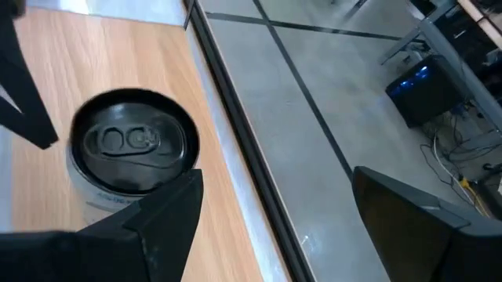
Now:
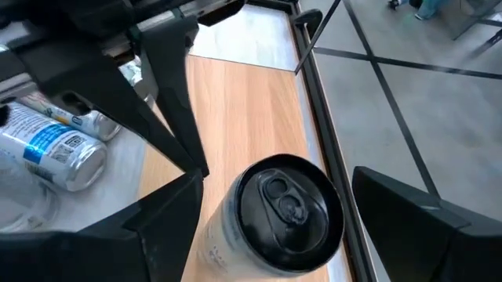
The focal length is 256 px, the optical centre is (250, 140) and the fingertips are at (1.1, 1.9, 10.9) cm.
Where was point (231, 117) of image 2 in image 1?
[120, 78]
